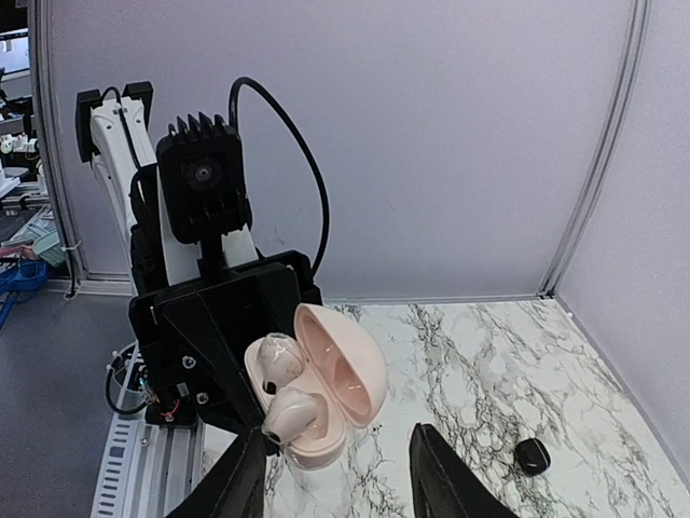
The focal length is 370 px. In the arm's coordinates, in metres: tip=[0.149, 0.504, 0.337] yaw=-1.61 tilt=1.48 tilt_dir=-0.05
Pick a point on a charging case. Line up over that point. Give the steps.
Charging case: at (343, 358)
Spot straight below the gripper: (336, 458)
Gap right in the picture ≈ 0.000 m
Gap up in the picture ≈ 0.026 m
Picture right, in the arm's axes = (cos(yaw), sin(yaw)) = (cos(-1.61), sin(-1.61)) = (-0.039, -0.999)
Picture up, in the arm's axes = (-sin(yaw), cos(yaw)) = (0.999, -0.039)
Move = gap right × picture right + gap up × picture up = 0.000 × (-0.039, -0.999) + 0.026 × (0.999, -0.039) = (0.026, -0.001) m
Target = tip + move = (0.149, 0.504) + (0.026, -0.001) = (0.175, 0.503) m
Distance to move = √(0.026² + (-0.001)²) = 0.026 m
Lined up already (within 0.02 m)? 0.026 ≥ 0.02, so no
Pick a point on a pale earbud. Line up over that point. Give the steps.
Pale earbud: at (281, 360)
Spot straight below the gripper: (336, 458)
Gap right in the picture ≈ -0.018 m
Gap up in the picture ≈ 0.026 m
Picture right, in the arm's axes = (cos(yaw), sin(yaw)) = (cos(-1.61), sin(-1.61)) = (-0.039, -0.999)
Picture up, in the arm's axes = (-sin(yaw), cos(yaw)) = (0.999, -0.039)
Move = gap right × picture right + gap up × picture up = -0.018 × (-0.039, -0.999) + 0.026 × (0.999, -0.039) = (0.027, 0.017) m
Target = tip + move = (0.149, 0.504) + (0.027, 0.017) = (0.176, 0.521) m
Distance to move = √(0.027² + 0.017²) = 0.032 m
Lined up already (within 0.02 m)? 0.032 ≥ 0.02, so no
